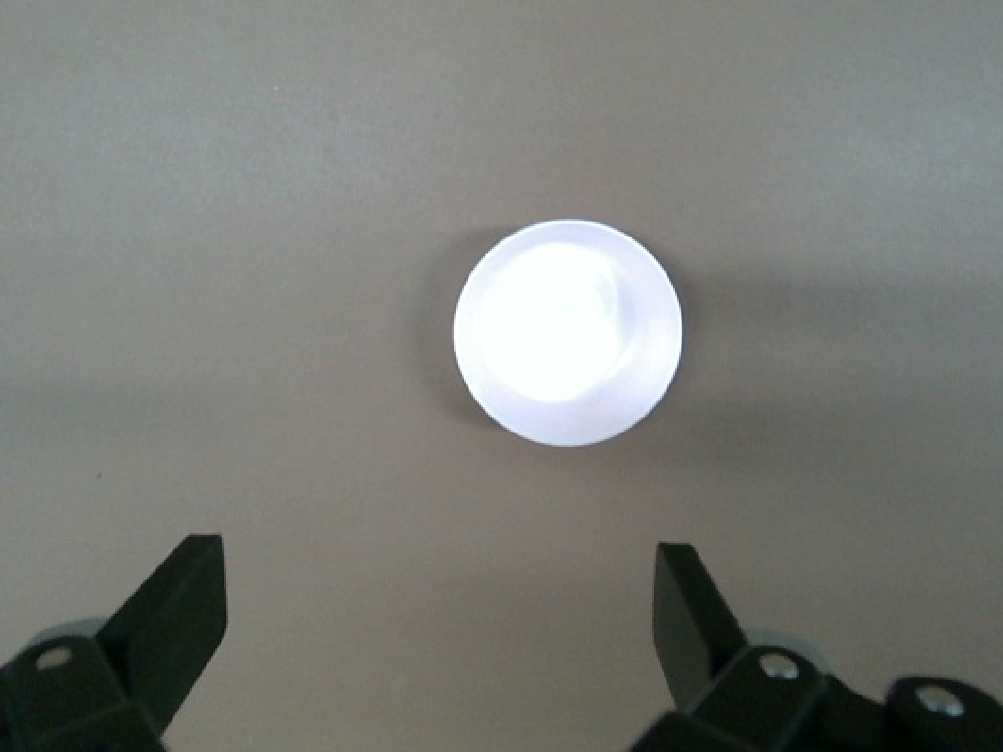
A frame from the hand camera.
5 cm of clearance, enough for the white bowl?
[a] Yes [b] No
b
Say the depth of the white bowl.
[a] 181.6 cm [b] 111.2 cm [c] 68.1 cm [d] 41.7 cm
d
